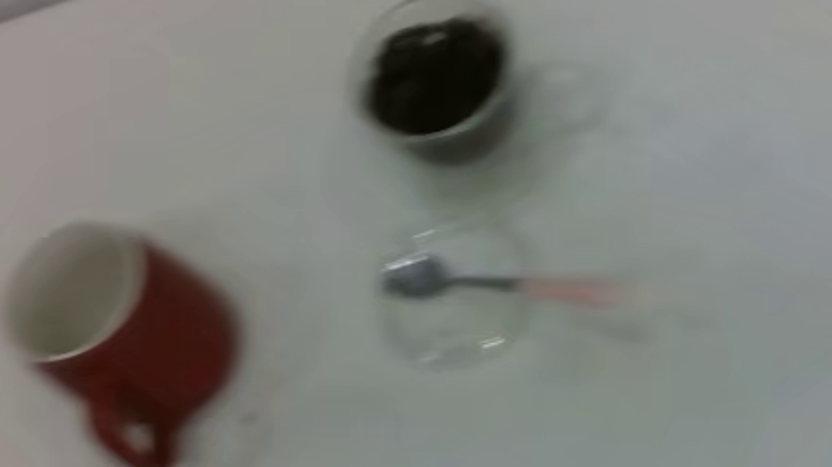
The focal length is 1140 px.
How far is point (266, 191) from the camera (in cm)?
64.0
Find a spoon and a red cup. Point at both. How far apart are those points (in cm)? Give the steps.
Spoon: pixel (503, 285), depth ≈ 57.5 cm
Red cup: pixel (127, 341), depth ≈ 54.4 cm
Difference across the image ≈ 18.0 cm
Depth difference = 57.5 − 54.4 = 3.1 cm
Straight-line distance = √(difference across the image² + depth difference²) = √(18.0² + 3.1²) = 18.3 cm
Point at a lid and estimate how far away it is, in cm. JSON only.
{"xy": [458, 304], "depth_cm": 58.0}
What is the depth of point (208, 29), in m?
0.70
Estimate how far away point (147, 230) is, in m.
0.65
